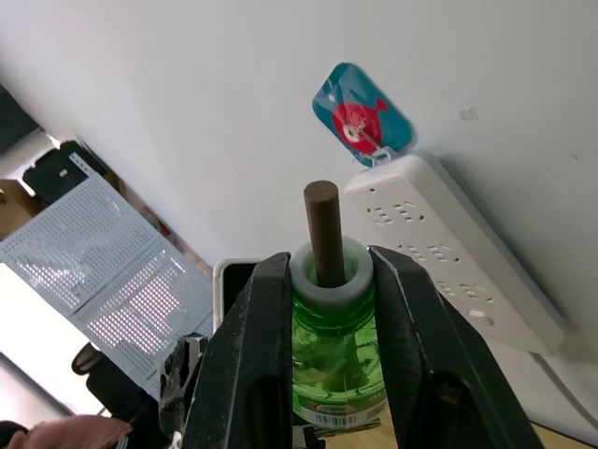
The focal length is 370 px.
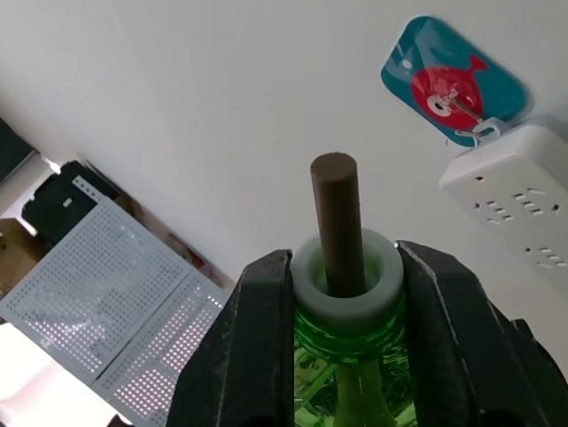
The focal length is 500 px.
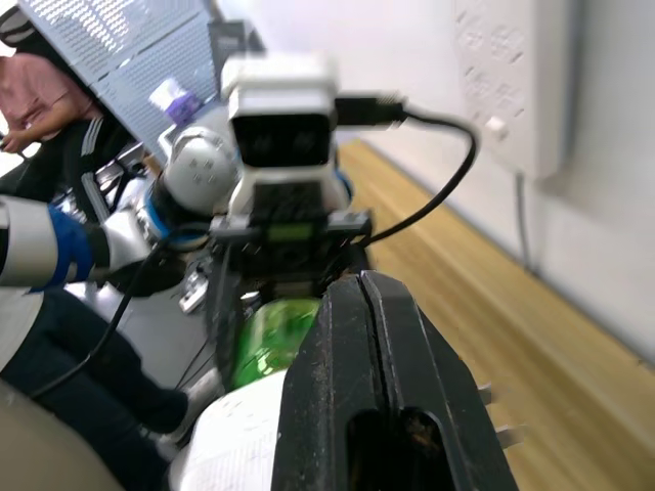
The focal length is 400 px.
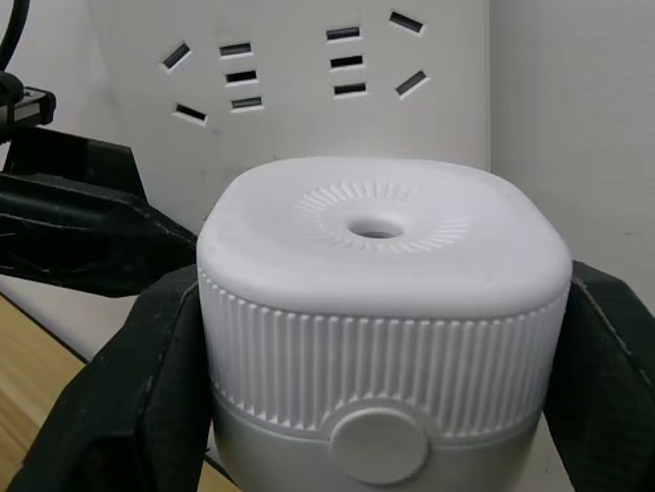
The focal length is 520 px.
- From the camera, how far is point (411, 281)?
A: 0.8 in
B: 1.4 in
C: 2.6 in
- C: 2.6 in
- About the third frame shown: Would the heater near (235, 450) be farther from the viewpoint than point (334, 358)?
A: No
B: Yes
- B: Yes
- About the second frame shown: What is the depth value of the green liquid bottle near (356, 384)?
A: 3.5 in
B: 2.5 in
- A: 3.5 in
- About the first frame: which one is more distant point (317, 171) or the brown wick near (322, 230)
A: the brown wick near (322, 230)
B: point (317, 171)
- B: point (317, 171)
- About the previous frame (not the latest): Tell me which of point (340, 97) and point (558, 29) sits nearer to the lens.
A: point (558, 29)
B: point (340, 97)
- B: point (340, 97)
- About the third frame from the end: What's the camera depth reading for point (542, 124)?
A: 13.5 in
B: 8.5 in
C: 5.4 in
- B: 8.5 in
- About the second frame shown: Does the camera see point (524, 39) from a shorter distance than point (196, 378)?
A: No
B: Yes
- A: No
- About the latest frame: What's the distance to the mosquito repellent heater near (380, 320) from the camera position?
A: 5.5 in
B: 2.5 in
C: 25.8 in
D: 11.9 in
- B: 2.5 in
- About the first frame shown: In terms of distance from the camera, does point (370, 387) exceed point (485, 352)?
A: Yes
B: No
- A: Yes
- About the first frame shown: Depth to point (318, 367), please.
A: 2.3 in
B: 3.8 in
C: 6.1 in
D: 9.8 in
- B: 3.8 in
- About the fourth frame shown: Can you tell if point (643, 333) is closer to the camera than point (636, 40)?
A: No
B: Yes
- B: Yes
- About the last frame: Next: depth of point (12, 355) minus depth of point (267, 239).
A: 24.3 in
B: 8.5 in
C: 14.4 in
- C: 14.4 in
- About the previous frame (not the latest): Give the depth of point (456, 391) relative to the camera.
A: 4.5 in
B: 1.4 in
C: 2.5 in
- C: 2.5 in
